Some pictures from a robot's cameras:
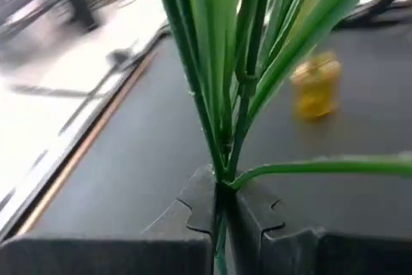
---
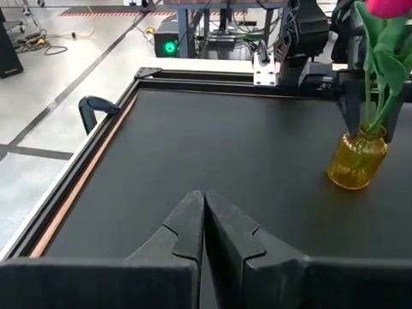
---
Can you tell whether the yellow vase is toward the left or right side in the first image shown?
right

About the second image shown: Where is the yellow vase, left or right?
right

